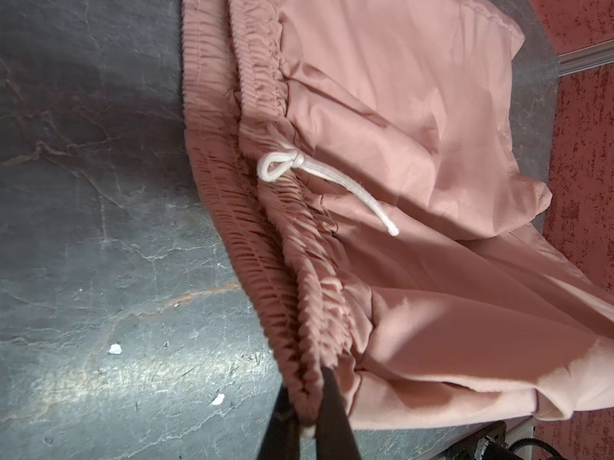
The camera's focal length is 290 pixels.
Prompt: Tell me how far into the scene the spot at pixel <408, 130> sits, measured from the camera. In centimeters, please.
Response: 31 cm

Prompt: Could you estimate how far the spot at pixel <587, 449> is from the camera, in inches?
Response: 24 in

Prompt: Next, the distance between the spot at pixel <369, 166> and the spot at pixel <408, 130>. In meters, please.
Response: 0.09 m

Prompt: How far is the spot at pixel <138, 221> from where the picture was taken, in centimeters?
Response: 18 cm

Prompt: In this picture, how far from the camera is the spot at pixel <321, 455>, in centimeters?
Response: 7 cm

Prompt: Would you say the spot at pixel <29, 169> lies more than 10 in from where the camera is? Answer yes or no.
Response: no

